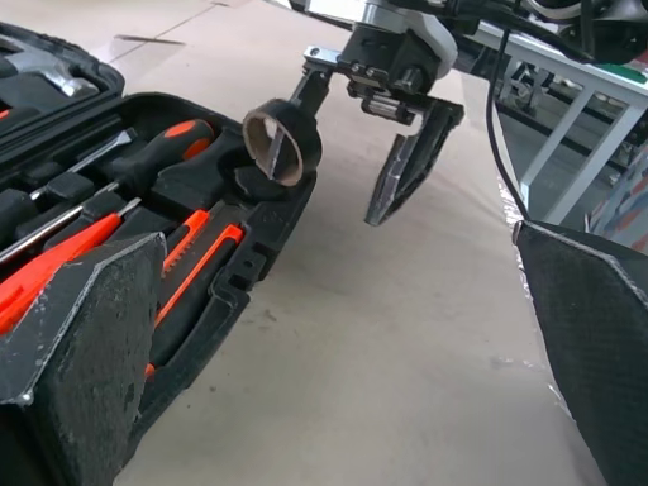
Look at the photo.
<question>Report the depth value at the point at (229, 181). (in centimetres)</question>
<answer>29.2 centimetres</answer>
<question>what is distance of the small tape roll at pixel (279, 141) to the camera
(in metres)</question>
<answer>0.286 metres</answer>
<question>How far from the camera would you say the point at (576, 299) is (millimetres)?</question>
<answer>82 millimetres</answer>
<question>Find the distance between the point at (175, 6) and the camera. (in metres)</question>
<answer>0.564 metres</answer>
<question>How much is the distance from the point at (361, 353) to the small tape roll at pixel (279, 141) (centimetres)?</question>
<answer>12.7 centimetres</answer>
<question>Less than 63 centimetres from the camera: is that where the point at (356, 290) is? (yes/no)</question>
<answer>Yes</answer>
